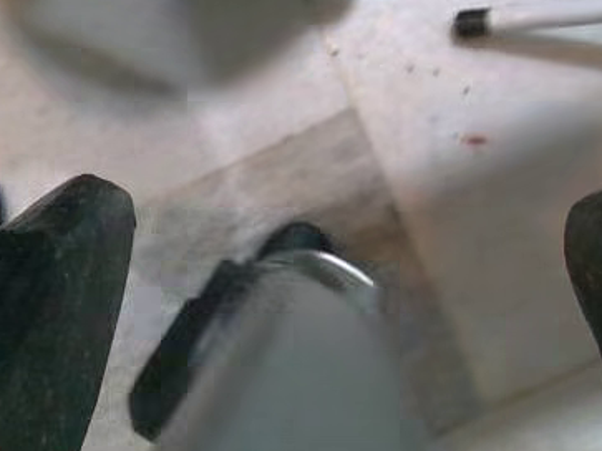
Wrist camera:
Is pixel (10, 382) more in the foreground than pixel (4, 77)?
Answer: Yes
